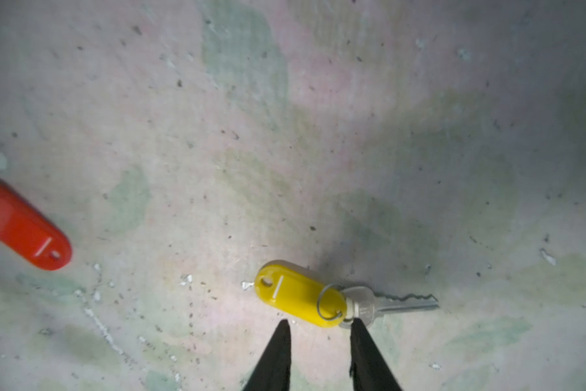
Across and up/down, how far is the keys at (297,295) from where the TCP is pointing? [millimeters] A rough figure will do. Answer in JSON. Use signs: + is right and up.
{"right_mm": -9, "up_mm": 2}
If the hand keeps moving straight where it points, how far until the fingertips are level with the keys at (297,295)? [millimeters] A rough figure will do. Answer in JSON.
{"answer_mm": 16}
